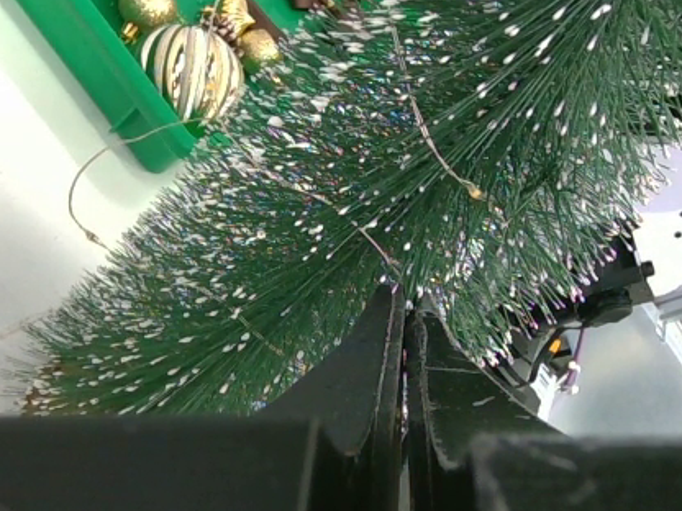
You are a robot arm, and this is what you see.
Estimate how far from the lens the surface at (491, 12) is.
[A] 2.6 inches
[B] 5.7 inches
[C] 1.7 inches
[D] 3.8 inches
B
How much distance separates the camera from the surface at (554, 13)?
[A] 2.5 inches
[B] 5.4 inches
B
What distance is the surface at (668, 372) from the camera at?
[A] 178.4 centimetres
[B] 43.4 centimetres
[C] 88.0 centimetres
C
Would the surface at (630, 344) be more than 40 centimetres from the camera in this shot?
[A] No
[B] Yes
B
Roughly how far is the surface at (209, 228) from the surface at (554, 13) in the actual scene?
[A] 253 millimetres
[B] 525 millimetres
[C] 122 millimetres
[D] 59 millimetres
C
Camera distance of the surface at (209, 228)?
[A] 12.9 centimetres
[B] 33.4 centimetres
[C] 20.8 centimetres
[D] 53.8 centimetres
C
